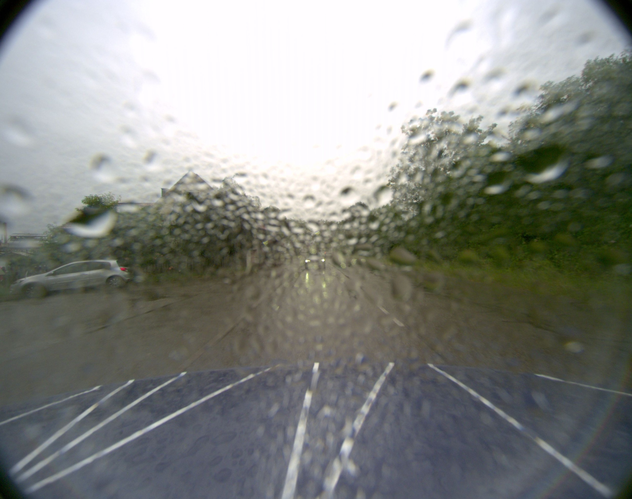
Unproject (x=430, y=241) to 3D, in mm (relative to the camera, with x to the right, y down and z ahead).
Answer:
(8947, -814, 17577)

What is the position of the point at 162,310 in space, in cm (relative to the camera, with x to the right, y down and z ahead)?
(-469, 176, 674)

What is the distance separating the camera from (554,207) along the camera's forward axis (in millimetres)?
8206

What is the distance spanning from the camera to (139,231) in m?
14.5

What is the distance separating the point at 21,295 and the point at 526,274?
2005 centimetres

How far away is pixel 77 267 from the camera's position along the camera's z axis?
1037 centimetres

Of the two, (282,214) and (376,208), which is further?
(282,214)

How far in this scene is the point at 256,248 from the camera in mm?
22354

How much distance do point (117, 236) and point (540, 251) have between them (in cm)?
2275

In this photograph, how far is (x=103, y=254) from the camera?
13240 mm

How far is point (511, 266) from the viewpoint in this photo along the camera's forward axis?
997cm

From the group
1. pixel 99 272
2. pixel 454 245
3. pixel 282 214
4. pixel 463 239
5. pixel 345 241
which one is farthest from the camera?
pixel 282 214

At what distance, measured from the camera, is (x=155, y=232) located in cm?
1556

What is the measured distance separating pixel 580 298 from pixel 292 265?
20.5m

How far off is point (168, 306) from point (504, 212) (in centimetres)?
1481

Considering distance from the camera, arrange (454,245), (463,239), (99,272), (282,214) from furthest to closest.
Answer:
(282,214) > (454,245) > (463,239) > (99,272)

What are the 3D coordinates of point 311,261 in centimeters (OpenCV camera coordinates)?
(-48, 80, 1902)

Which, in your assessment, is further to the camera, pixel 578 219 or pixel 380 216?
pixel 380 216

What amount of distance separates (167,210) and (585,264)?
24.6m

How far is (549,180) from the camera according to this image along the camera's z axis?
806cm

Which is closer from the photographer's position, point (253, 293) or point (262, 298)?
point (262, 298)

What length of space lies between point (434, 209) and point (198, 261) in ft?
52.4

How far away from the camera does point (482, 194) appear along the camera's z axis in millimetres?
10665
